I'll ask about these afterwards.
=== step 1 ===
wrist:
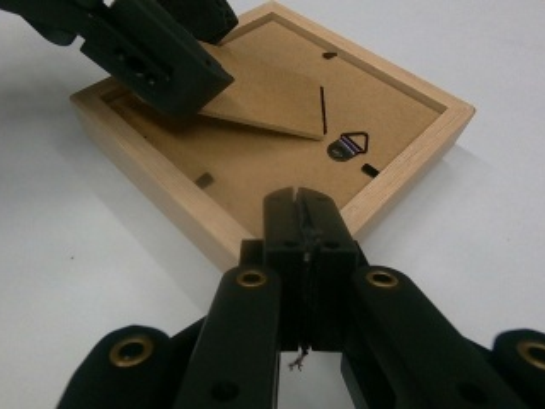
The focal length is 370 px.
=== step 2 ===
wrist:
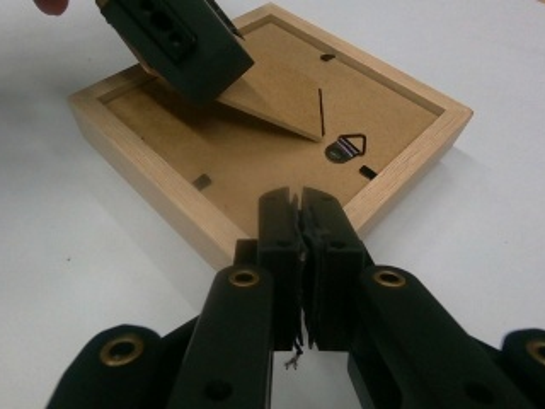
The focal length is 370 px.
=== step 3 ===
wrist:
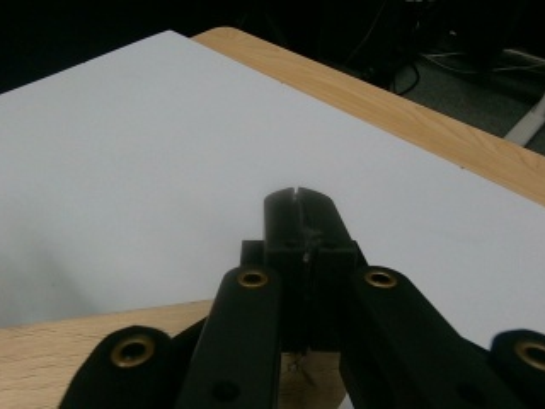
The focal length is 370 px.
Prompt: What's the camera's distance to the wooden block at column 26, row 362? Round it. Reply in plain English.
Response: 7 cm or so.

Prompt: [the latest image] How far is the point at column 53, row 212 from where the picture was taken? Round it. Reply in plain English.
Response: It's roughly 27 cm from the lens.

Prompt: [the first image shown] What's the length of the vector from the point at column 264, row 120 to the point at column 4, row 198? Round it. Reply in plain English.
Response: About 11 cm.

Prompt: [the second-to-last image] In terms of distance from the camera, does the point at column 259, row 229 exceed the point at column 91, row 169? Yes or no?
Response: no

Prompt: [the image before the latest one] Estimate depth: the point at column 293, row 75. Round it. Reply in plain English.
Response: Estimated at 16 cm.

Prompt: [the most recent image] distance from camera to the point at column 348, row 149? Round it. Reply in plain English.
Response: Looks like 33 cm.

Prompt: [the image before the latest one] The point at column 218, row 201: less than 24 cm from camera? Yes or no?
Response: yes

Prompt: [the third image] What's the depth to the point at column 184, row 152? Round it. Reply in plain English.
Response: It's about 32 cm away.

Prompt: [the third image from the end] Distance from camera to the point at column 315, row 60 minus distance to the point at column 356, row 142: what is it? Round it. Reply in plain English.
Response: 3 cm farther.

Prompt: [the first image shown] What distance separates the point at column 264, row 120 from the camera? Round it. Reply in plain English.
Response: The camera is 14 cm from the point at column 264, row 120.

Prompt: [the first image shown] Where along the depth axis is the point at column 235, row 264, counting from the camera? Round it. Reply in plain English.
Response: That's 11 cm.

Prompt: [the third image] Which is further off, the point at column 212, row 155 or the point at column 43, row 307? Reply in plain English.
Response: The point at column 212, row 155 sits farther back.

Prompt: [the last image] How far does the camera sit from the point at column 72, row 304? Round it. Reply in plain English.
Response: Somewhere near 22 cm.

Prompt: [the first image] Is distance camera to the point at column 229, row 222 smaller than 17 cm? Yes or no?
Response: yes

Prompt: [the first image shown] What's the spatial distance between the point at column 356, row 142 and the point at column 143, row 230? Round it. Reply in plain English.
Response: Around 9 cm, point to point.

